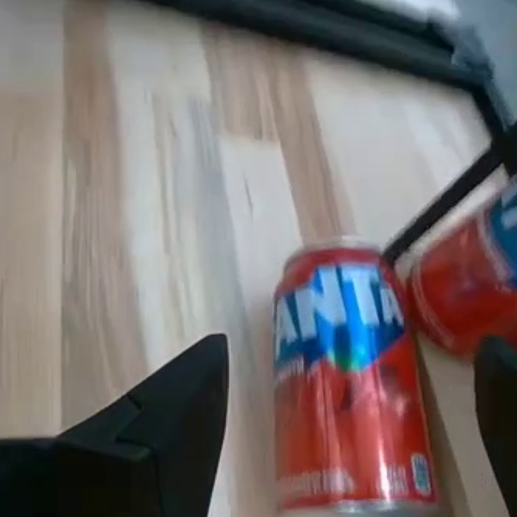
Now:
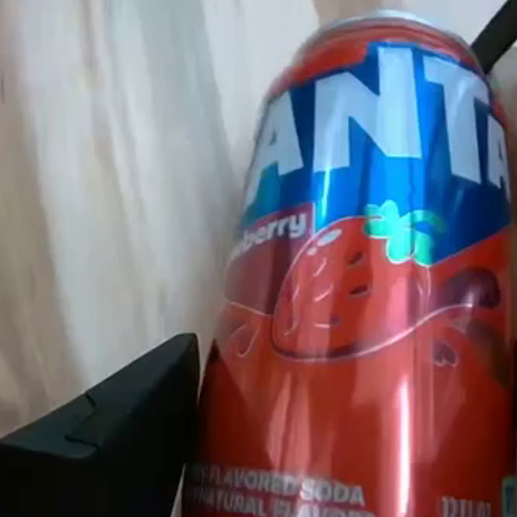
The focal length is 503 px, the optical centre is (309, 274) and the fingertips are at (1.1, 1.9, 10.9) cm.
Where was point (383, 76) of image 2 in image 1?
[323, 284]
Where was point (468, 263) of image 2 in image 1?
[382, 364]
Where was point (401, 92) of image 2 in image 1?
[332, 290]
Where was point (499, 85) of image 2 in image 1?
[398, 272]
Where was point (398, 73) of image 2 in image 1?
[329, 281]
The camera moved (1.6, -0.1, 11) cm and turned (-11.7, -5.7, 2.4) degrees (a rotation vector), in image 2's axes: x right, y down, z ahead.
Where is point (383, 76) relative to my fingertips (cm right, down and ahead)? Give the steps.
Match in image 1: (323, 284)
Lens distortion: small
Corrected for the turn = (323, 284) rotated by (11.7, 5.7, -2.4) degrees = (372, 178)
Disparity in y = 178 - 76 = 102 px
Pixels from centre = 178 - 274 = -96 px
Depth = (focal length · move down - pixels from centre · move ahead) / disparity = (503 · (-0.1) - (-96) · 11) / 102 = (-50.3 - (-1056)) / 102 = 1005.7 / 102 = 9.9 cm
Right of the camera = (x - centre x) · depth / focal length = (383 - 309) · 9.9 / 503 = 1.5 cm
Down from the camera = (y - centre y) · depth / focal length = (76 - 274) · 9.9 / 503 = -3.9 cm
Offset = (right, down, depth) - fingertips = (1.5, -3.9, 9.9) - (1.1, 1.9, 10.9) = (0.4, -5.8, -1.0) cm
Between the fingers? no
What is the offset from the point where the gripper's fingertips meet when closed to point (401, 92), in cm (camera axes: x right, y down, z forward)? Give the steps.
Match in image 1: (332, 290)
Lens distortion: small
Corrected for the turn = (332, 290) rotated by (11.7, 5.7, -2.4) degrees = (382, 184)
Disparity in y = 184 - 92 = 92 px
Pixels from centre = 184 - 274 = -90 px
Depth = (focal length · move down - pixels from centre · move ahead) / disparity = (503 · (-0.1) - (-90) · 11) / 92 = (-50.3 - (-990)) / 92 = 939.7 / 92 = 10.2 cm
Right of the camera = (x - centre x) · depth / focal length = (401 - 309) · 10.2 / 503 = 1.9 cm
Down from the camera = (y - centre y) · depth / focal length = (92 - 274) · 10.2 / 503 = -3.7 cm
Offset = (right, down, depth) - fingertips = (1.9, -3.7, 10.2) - (1.1, 1.9, 10.9) = (0.8, -5.6, -0.7) cm
Between the fingers? no
